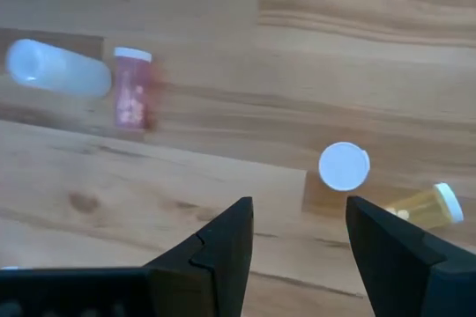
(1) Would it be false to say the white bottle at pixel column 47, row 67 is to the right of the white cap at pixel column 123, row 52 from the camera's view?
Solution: yes
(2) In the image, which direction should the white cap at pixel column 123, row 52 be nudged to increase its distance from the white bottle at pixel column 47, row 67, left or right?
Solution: right
